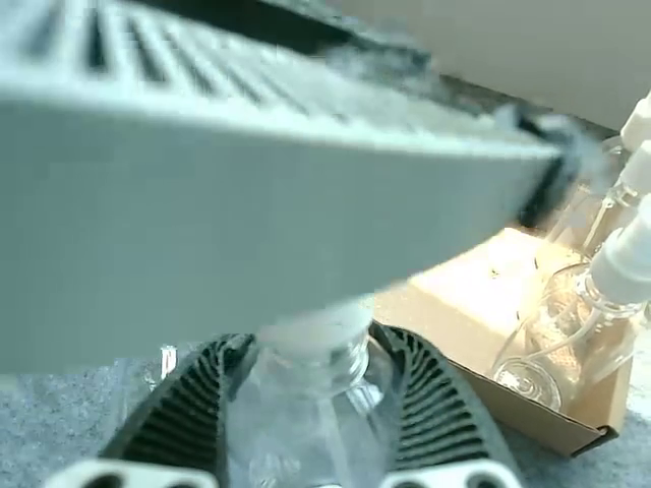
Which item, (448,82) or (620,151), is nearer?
(620,151)

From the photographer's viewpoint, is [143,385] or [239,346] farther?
[143,385]

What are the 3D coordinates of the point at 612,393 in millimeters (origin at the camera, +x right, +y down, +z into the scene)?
(122, 66, 203)

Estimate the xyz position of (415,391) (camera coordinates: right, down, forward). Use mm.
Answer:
(16, 30, 94)

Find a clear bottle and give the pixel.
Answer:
(305, 417)

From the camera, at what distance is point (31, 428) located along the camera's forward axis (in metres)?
0.224

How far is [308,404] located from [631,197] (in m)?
0.170

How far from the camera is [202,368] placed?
0.098 metres

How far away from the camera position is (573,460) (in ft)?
0.725

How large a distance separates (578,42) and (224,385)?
1.336ft

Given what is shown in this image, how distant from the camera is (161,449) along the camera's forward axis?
3.11 inches

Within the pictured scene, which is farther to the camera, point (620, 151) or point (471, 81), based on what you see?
point (471, 81)

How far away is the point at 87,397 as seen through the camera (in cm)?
23.5

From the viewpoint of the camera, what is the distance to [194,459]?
0.081 meters

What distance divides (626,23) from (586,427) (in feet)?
1.031

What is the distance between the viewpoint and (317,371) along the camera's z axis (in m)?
0.102

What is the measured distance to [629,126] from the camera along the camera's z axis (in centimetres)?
22.2

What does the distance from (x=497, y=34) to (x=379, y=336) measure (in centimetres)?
38.8
